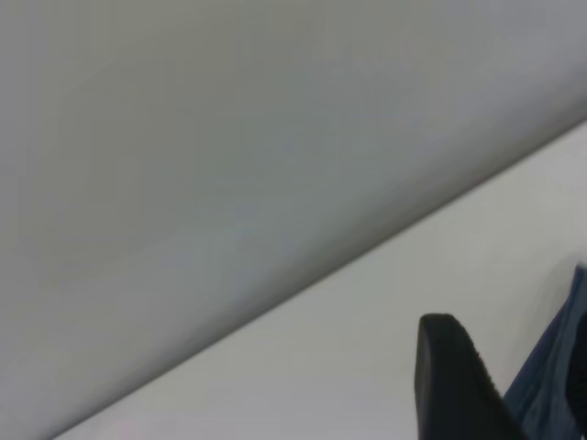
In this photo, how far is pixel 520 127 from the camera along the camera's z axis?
59.8 centimetres

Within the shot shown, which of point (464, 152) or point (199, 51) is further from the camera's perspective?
point (464, 152)

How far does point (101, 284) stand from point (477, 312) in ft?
1.152

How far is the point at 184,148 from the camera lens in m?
0.451

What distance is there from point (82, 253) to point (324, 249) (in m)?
0.256

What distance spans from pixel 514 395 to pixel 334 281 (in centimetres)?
21.5

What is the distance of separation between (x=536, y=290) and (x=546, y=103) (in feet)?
0.686

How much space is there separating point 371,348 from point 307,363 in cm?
7.0

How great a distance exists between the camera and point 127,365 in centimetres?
65.9

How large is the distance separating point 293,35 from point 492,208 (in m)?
0.275

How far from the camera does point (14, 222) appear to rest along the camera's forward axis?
1.464 ft

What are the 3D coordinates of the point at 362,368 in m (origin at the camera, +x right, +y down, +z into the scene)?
(0.059, 0.133, 0.527)

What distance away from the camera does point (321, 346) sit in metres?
0.566

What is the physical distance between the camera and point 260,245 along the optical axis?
0.584 meters

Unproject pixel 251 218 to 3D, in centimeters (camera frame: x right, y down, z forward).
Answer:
(-4.7, -0.7, 54.7)

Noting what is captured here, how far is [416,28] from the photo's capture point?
0.449 meters

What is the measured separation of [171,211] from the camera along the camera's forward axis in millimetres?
499

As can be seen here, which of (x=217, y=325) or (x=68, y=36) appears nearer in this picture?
(x=68, y=36)

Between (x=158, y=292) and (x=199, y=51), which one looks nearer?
(x=199, y=51)

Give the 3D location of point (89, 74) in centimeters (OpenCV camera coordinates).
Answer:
(-13.9, -10.0, 37.5)

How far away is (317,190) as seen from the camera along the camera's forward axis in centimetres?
55.0
